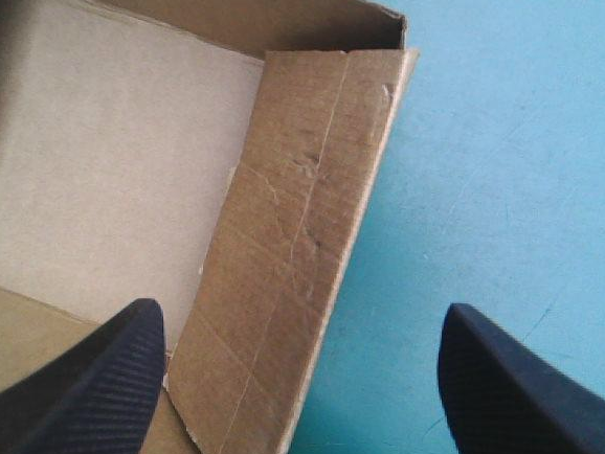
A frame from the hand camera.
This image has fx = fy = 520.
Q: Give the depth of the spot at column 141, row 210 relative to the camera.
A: 28.4 cm
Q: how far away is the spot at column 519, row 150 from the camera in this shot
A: 27.4 cm
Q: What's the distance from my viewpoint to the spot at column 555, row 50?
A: 26.7 cm
